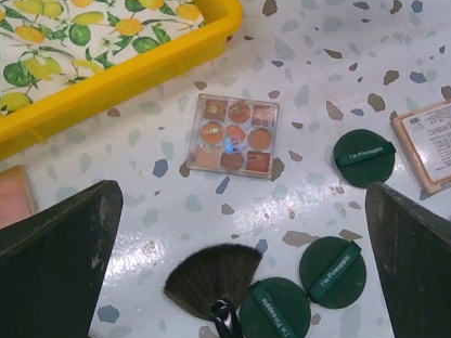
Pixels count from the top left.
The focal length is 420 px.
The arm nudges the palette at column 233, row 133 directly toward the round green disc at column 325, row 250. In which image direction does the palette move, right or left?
right

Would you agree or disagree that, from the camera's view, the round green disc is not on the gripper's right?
disagree

